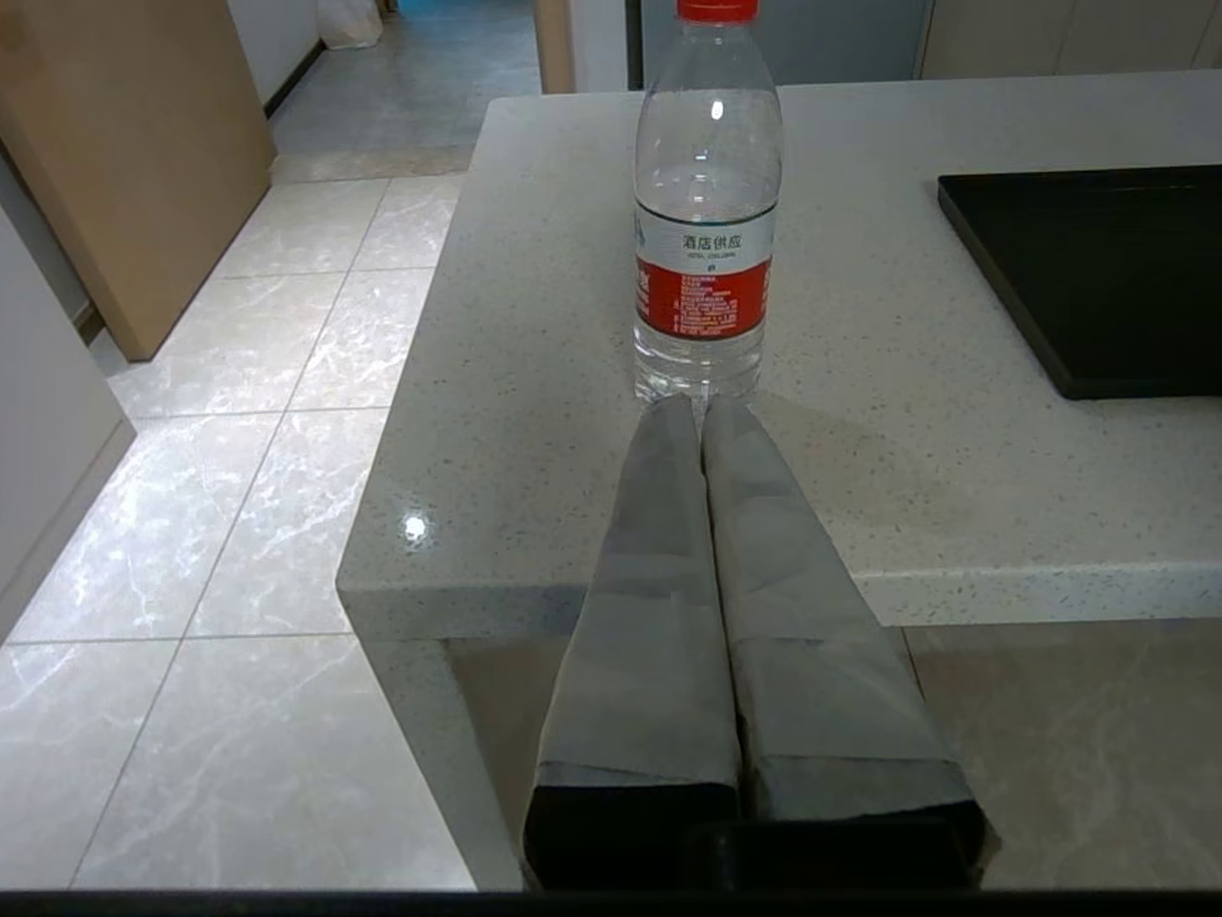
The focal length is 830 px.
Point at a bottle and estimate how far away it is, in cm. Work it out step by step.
Pixel: (713, 122)
Opposite edges: (636, 199), (776, 200)
Span in pixels = √((776 - 636)² + (200 - 199)²) = 140 px
Real span ≈ 6.2 cm
Depth = focal length × real span / span in pixels = 830 × 6.2 / 140 = 36.8 cm
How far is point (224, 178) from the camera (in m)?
2.546
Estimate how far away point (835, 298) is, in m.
0.539
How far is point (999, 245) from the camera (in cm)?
56.3
